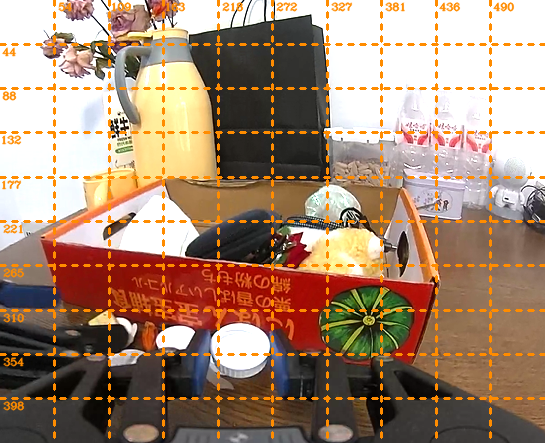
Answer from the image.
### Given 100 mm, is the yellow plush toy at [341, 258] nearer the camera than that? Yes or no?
No.

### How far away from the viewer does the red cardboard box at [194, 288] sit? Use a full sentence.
From the viewpoint of this photo, the red cardboard box at [194, 288] is 215 mm away.

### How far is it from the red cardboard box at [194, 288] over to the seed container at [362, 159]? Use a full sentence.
The straight-line distance between the red cardboard box at [194, 288] and the seed container at [362, 159] is 380 mm.

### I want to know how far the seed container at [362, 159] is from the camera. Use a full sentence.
Seen from the camera, the seed container at [362, 159] lies at a depth of 508 mm.

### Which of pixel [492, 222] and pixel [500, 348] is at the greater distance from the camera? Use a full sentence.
Ranking pixel [492, 222] and pixel [500, 348] by depth, the farther comes out as pixel [492, 222].

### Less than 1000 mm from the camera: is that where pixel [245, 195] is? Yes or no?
Yes.

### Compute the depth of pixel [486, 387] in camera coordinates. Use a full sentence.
From where the picture was taken, pixel [486, 387] is about 170 mm away.

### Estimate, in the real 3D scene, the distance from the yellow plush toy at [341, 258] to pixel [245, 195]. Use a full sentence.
A string stretched from the yellow plush toy at [341, 258] to pixel [245, 195] would measure 221 mm.

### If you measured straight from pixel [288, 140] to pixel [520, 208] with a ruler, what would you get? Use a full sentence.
The Euclidean distance from pixel [288, 140] to pixel [520, 208] measures 466 mm.

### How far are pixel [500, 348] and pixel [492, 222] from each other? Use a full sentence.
distance from pixel [500, 348] to pixel [492, 222] is roughly 351 mm

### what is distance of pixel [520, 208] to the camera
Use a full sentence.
Pixel [520, 208] has a depth from the camera of 507 mm.

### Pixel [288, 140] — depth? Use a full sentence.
The image puts pixel [288, 140] at a depth of 558 mm.

